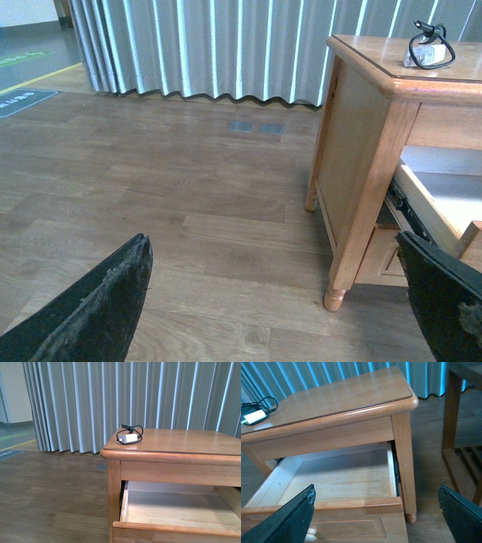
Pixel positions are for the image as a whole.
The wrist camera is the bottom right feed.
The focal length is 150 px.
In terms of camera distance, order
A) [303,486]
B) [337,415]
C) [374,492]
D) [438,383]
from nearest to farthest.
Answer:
[337,415]
[374,492]
[303,486]
[438,383]

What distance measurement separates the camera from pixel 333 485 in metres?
0.437

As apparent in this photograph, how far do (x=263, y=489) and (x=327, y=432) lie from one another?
240mm

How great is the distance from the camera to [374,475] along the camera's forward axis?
42.0cm

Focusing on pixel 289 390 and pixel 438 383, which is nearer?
pixel 438 383

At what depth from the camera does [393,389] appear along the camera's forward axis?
33.8 cm

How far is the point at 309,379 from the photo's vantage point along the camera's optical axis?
152.6cm

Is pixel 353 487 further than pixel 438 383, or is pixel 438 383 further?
pixel 438 383

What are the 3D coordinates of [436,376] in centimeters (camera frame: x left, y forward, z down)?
(-66.9, 133.5, -69.6)

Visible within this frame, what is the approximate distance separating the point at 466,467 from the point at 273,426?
30.34 inches

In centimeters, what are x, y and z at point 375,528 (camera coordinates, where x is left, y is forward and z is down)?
(-2.4, 27.1, 13.5)

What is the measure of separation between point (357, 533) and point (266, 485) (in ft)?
0.946

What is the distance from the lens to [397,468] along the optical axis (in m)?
0.382

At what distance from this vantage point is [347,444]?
0.362 m

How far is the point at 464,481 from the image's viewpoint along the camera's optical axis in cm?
60.6

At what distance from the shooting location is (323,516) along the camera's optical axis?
0.861ft

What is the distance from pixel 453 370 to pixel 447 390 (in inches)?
3.99

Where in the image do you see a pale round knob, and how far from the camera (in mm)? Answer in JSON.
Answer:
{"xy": [310, 536], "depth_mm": 283}

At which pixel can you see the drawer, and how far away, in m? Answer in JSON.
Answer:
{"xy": [354, 504], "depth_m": 0.237}

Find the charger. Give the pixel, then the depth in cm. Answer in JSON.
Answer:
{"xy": [255, 417], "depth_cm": 39.9}
